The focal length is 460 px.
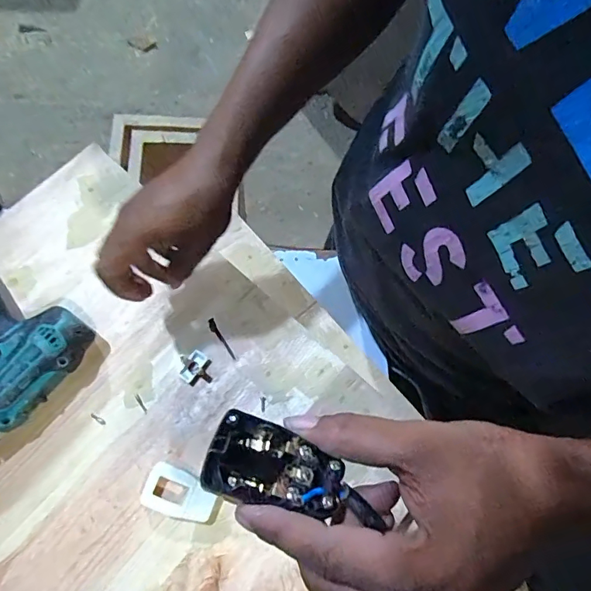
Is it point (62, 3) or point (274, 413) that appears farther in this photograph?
point (62, 3)

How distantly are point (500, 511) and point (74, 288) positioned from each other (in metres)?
0.441

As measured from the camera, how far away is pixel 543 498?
17.6 centimetres

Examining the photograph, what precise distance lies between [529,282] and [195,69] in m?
1.771

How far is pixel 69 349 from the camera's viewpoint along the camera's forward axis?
1.370 ft

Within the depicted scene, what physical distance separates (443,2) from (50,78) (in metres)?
1.830

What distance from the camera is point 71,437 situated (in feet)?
1.426

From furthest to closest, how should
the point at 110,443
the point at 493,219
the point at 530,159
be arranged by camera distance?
the point at 110,443
the point at 493,219
the point at 530,159

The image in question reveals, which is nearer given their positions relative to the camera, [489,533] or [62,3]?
[489,533]

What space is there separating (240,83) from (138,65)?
160.4 cm

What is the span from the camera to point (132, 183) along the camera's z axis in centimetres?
52.7

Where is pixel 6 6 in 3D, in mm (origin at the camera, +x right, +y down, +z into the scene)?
(-1131, -1131, 1792)

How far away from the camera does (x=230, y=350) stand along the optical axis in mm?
468

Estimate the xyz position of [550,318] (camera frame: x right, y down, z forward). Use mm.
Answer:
(134, 12, 240)

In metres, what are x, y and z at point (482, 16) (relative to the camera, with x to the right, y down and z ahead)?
(0.080, -0.120, 0.197)

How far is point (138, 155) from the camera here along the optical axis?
73.7 cm

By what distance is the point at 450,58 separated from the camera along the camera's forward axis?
22.3 cm

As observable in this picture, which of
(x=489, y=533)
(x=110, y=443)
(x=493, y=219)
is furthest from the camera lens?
(x=110, y=443)

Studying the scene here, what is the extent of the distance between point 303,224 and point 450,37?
1.312 meters

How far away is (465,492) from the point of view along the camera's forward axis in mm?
174

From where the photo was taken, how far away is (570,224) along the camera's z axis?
199mm

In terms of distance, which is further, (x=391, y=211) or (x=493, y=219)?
(x=391, y=211)
